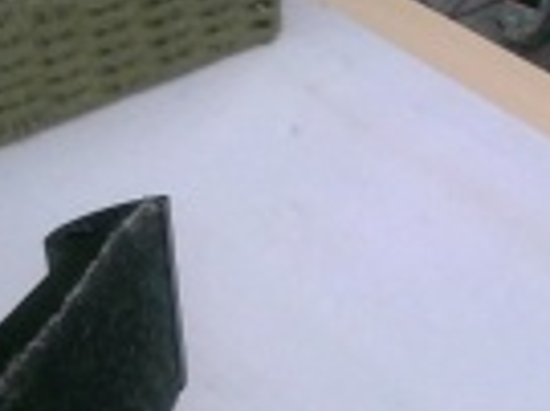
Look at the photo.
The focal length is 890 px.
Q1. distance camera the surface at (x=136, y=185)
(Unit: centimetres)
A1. 39.0cm

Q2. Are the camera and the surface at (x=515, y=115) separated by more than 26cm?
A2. yes

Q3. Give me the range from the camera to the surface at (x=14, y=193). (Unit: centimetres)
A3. 38.6cm

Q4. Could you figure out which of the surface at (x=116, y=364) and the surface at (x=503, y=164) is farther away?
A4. the surface at (x=503, y=164)

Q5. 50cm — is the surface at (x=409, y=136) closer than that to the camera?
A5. yes

